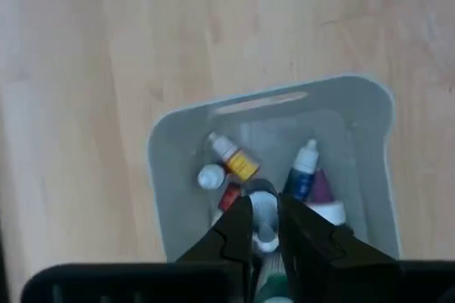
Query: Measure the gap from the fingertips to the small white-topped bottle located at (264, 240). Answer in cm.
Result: 1.5 cm
